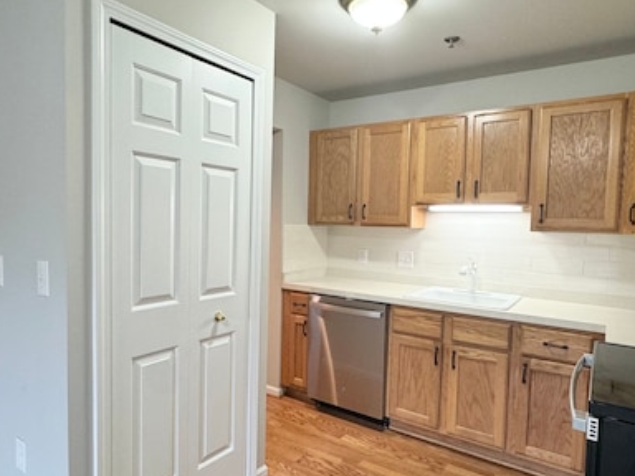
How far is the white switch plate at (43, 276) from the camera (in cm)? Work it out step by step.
Endpoints: (42, 260), (43, 296)
Real size: about 13.1 cm
Size in the image = sqrt((43 - 42)^2 + (296 - 260)^2) = 36 px
Focal length: about 430 px
Distance from the camera = focal length * real size / size in the image = 430 * 13.1 / 36 = 156.5 cm
